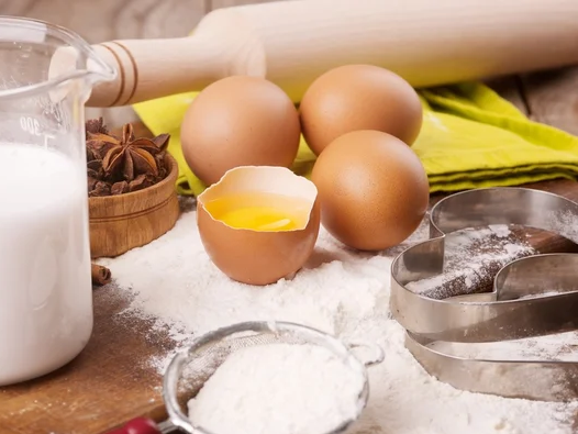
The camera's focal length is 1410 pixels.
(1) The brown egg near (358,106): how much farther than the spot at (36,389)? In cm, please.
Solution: 12.5 centimetres.
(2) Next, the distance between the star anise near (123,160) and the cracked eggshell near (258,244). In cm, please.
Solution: 7.7 centimetres.
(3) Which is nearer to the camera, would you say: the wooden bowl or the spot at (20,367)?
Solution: The spot at (20,367).
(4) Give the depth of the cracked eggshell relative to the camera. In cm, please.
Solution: 51.4 centimetres.
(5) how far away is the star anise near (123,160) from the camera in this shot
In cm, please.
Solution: 56.0 centimetres.
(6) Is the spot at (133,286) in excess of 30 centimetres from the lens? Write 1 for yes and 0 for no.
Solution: 1
